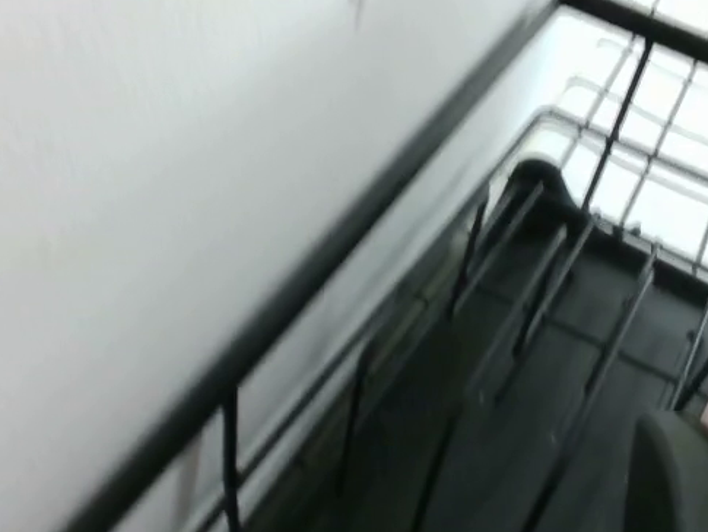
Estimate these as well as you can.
Distance from the surface at (440, 392) to the surface at (425, 376)? (Unit: millimetres)
-> 9 millimeters
In the actual world, the surface at (610, 275) is how far from the white wall at pixel (148, 116)?
[A] 293 millimeters
[B] 1101 millimeters
[C] 568 millimeters
-> A
Which object, the white wall at pixel (148, 116) or the surface at (440, 392), has more distance to the camera?
[A] the surface at (440, 392)
[B] the white wall at pixel (148, 116)
-> A
Of the surface at (56, 130) and the surface at (473, 374), which one is farther from the camera?
[A] the surface at (56, 130)
[B] the surface at (473, 374)
-> B
